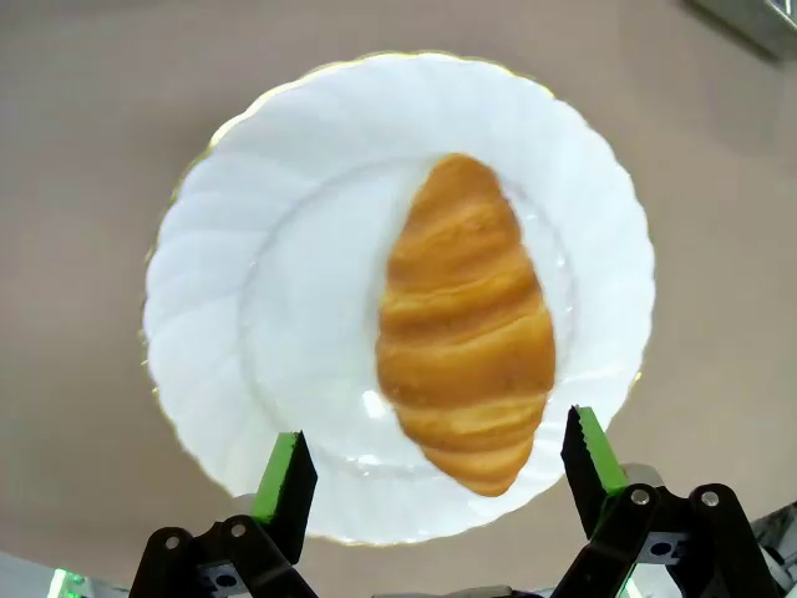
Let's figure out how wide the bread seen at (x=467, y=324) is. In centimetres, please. About 6.4 cm, judging by the image.
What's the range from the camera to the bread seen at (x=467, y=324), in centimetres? Approximately 14.8 cm.
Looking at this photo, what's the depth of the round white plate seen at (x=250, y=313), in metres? It's about 0.169 m away.
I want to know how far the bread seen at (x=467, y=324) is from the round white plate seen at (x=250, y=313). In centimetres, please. They're about 8.3 cm apart.
